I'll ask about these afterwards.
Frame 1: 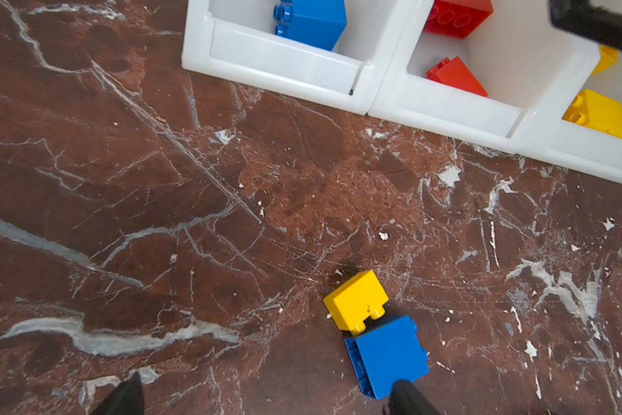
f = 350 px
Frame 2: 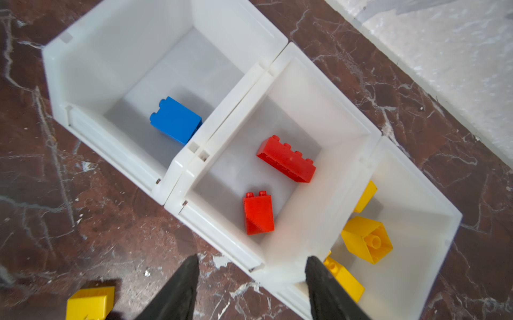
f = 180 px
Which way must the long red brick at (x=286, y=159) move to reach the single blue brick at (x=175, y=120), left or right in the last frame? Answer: left
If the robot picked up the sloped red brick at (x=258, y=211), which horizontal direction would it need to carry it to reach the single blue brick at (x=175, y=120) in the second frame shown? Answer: left
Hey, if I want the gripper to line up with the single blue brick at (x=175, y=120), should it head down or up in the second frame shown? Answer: up
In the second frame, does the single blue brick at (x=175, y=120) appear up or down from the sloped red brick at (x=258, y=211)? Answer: up
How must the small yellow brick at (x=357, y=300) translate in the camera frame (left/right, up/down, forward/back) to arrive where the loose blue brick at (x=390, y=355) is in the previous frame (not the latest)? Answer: 18 mm right, then 28 mm down, then 4 mm back
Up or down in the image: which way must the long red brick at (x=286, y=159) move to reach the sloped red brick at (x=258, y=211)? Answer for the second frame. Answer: down
